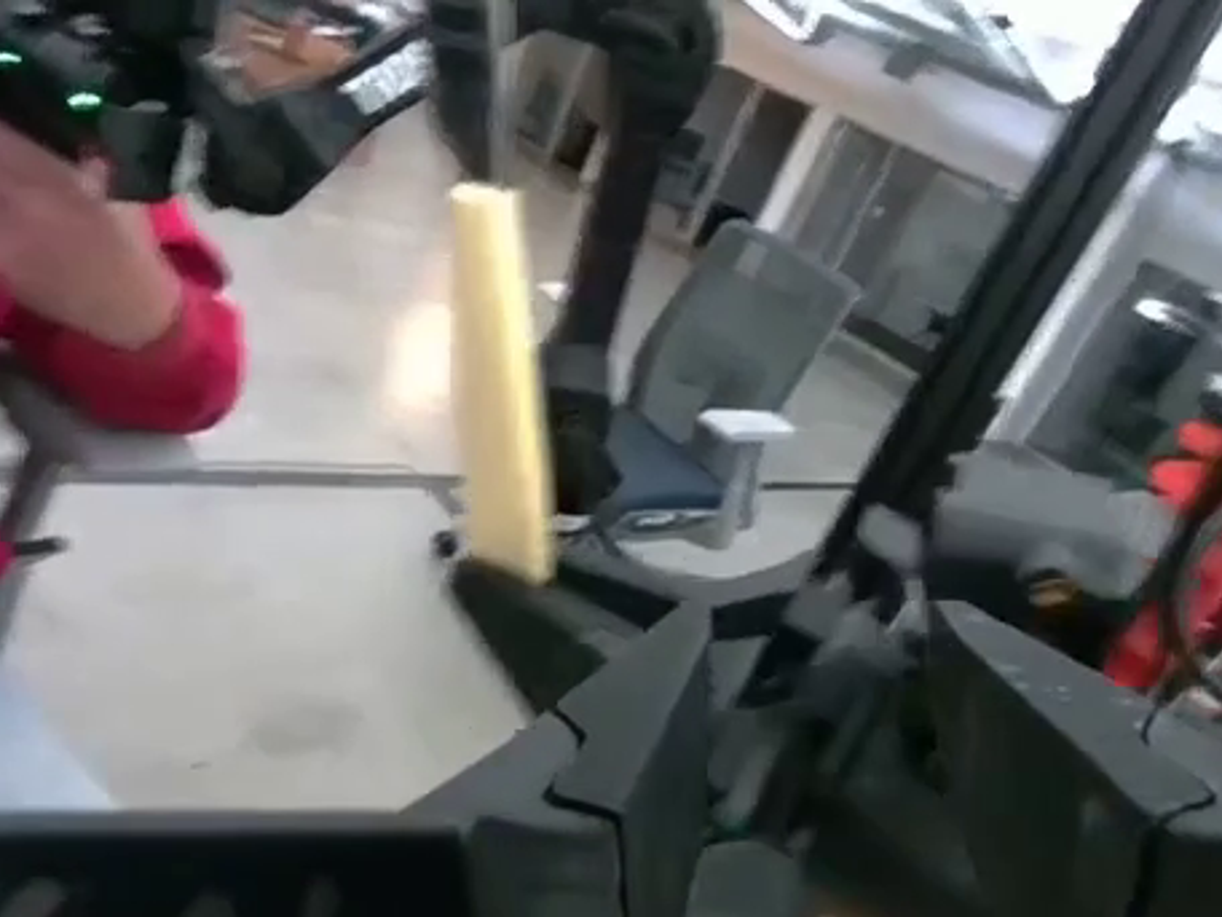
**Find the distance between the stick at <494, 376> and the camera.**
Approximately 0.176 m.

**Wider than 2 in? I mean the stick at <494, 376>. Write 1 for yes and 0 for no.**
0

